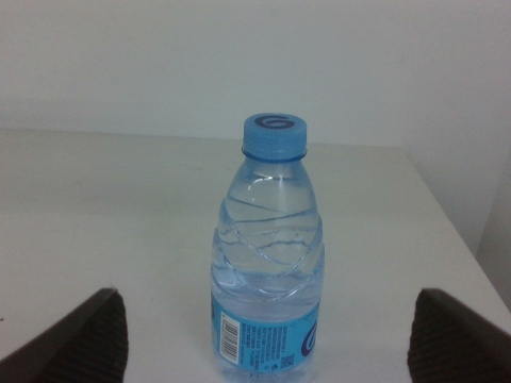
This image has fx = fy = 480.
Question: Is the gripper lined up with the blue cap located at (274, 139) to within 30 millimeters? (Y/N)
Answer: Y

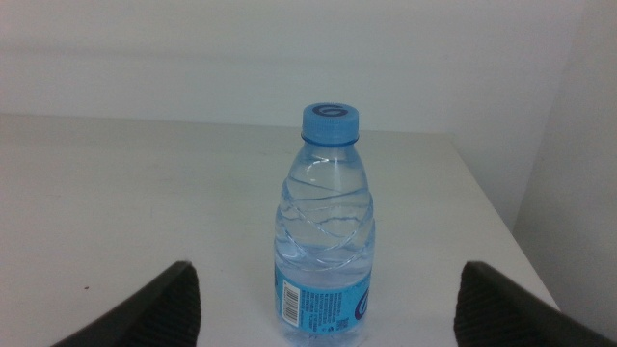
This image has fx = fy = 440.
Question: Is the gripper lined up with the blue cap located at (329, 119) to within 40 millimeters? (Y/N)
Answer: Y

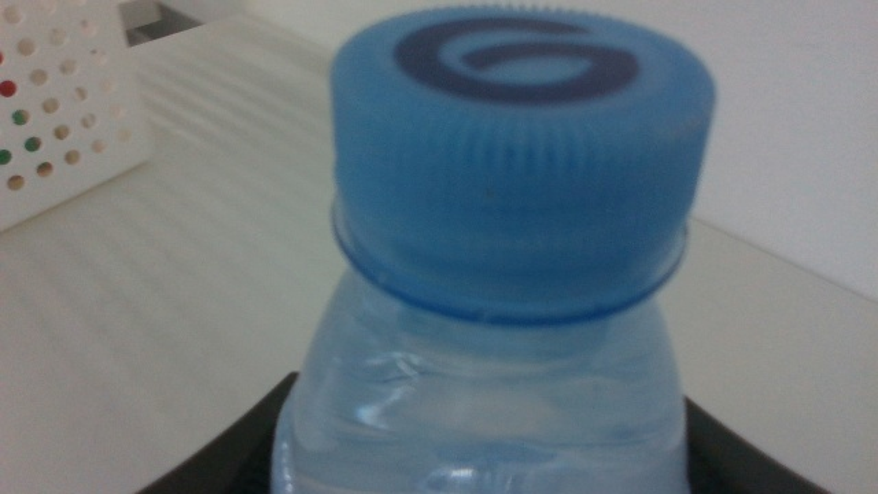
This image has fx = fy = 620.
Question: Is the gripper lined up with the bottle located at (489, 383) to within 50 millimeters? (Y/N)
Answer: N

